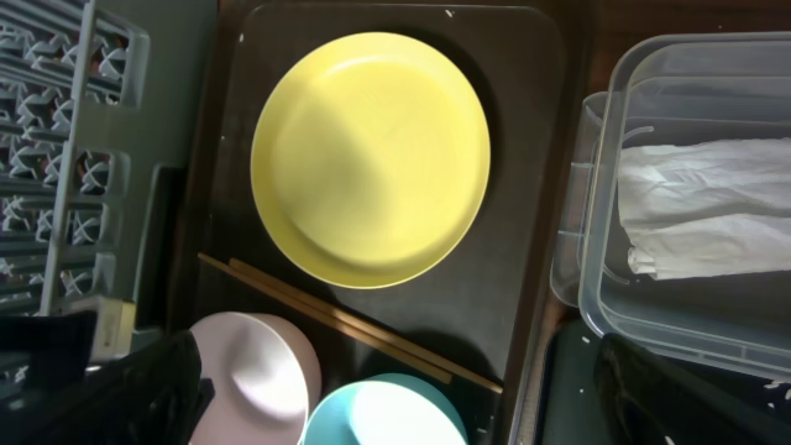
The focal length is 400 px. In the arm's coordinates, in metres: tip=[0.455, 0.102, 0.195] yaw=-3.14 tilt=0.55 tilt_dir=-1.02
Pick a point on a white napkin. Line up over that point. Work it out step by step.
White napkin: pixel (705, 210)
Spot straight below the gripper: (477, 279)
Error right in the picture ≈ 0.131 m
Error up in the picture ≈ 0.047 m
Picture right, in the arm's axes = (cos(yaw), sin(yaw)) = (cos(-3.14), sin(-3.14)) = (-1.000, -0.002)
Picture up, in the arm's axes = (-sin(yaw), cos(yaw)) = (0.002, -1.000)
Move = error right × picture right + error up × picture up = 0.131 × (-1.000, -0.002) + 0.047 × (0.002, -1.000) = (-0.131, -0.047) m
Target = tip + move = (0.455, 0.102) + (-0.131, -0.047) = (0.324, 0.055) m
Distance to move = √((-0.131)² + (-0.047)²) = 0.139 m
Already lined up (within 0.02 m)? 0.139 ≥ 0.02, so no
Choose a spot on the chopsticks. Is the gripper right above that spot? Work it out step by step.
Chopsticks: pixel (360, 324)
Spot straight below the gripper: (477, 279)
Error right in the picture ≈ -0.088 m
Error up in the picture ≈ -0.038 m
Picture right, in the arm's axes = (cos(yaw), sin(yaw)) = (cos(-3.14), sin(-3.14)) = (-1.000, -0.002)
Picture up, in the arm's axes = (-sin(yaw), cos(yaw)) = (0.002, -1.000)
Move = error right × picture right + error up × picture up = -0.088 × (-1.000, -0.002) + (-0.038) × (0.002, -1.000) = (0.088, 0.038) m
Target = tip + move = (0.455, 0.102) + (0.088, 0.038) = (0.543, 0.140) m
Distance to move = √(0.088² + 0.038²) = 0.096 m
Lined up (within 0.02 m)? 0.096 ≥ 0.02, so no
